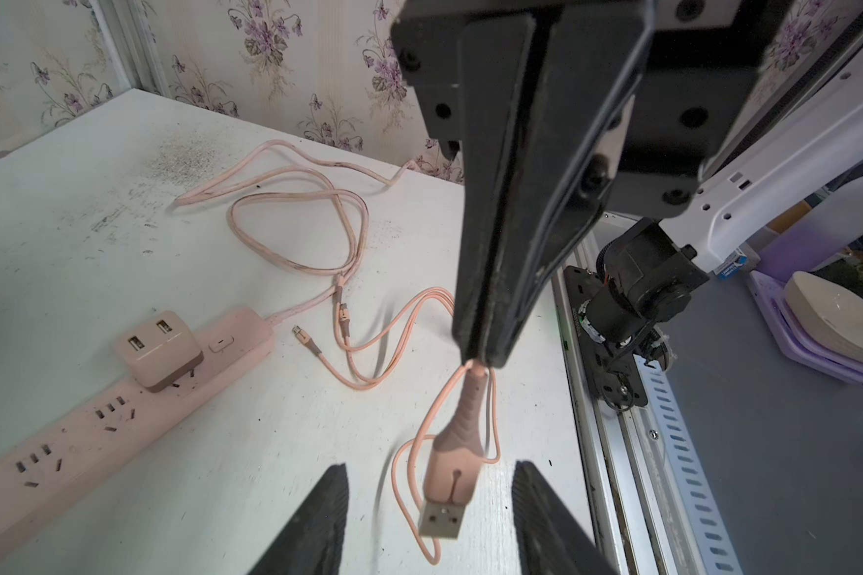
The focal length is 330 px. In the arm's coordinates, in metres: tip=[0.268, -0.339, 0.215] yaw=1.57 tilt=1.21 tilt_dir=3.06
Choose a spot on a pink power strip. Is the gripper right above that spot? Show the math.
Pink power strip: at (56, 466)
Where the gripper would land: (433, 478)
Gap right in the picture ≈ -0.216 m
Gap up in the picture ≈ 0.040 m
Picture right, in the arm's axes = (cos(yaw), sin(yaw)) = (cos(1.57), sin(1.57)) = (0.001, 1.000)
Picture up, in the arm's axes = (-sin(yaw), cos(yaw)) = (-1.000, 0.001)
Move = gap right × picture right + gap up × picture up = -0.216 × (0.001, 1.000) + 0.040 × (-1.000, 0.001) = (-0.040, -0.216) m
Target = tip + move = (0.268, -0.339) + (-0.040, -0.216) = (0.228, -0.555) m
Length of the move = √((-0.040)² + (-0.216)²) = 0.220 m
Lined up (within 0.02 m)? 0.220 ≥ 0.02, so no
